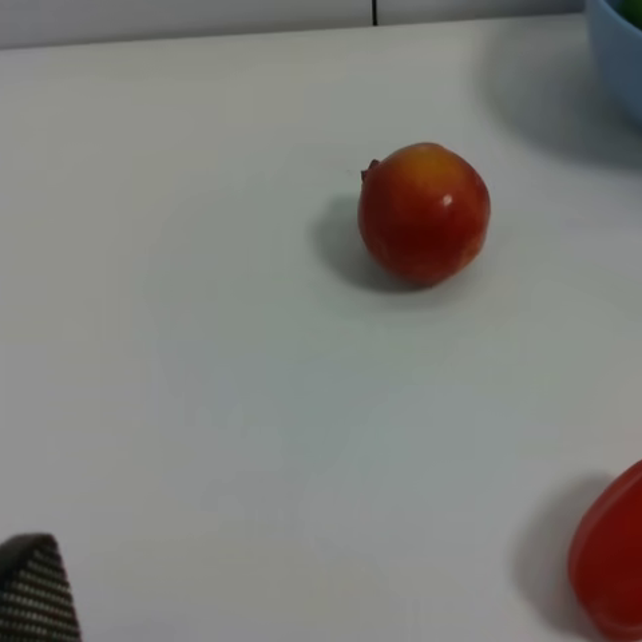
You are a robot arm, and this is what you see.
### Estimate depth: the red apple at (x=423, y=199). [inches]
16.7 inches

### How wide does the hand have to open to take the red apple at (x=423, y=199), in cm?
7.1 centimetres

